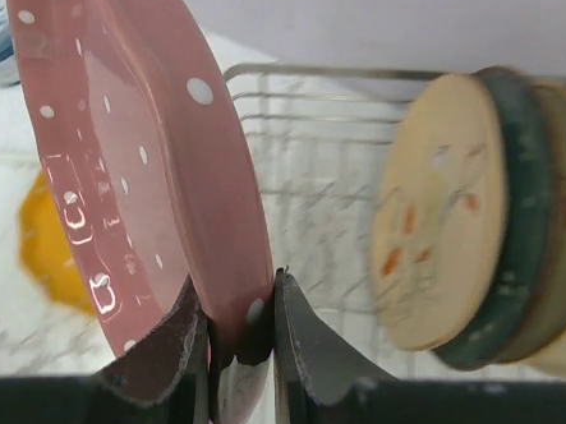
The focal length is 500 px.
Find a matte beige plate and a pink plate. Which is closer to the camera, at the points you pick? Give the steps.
Matte beige plate: at (440, 216), depth ~ 36.3 cm
Pink plate: at (147, 165), depth ~ 20.2 cm
Comparison: 20.2 < 36.3
Answer: pink plate
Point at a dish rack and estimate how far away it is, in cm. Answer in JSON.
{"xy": [318, 123], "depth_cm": 52.9}
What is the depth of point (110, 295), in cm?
26.2
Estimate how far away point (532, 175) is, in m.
0.268
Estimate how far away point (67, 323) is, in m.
0.466
